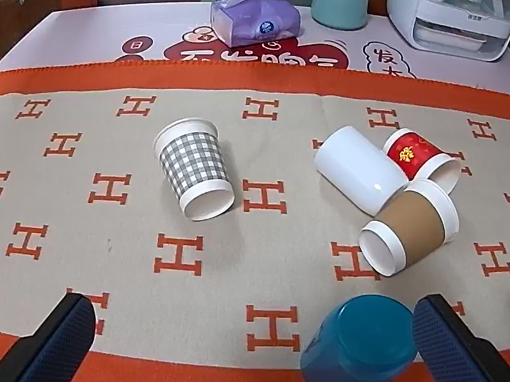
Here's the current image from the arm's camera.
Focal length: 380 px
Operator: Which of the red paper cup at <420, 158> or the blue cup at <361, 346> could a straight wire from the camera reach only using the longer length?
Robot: the red paper cup
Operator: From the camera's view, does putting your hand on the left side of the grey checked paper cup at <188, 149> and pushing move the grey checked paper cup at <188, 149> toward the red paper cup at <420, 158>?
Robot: yes
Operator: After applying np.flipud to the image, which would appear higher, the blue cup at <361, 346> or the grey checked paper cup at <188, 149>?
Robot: the blue cup
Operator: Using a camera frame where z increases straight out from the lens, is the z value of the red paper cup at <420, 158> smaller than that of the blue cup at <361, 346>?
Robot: no
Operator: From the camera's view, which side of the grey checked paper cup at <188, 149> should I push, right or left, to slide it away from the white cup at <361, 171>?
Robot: right
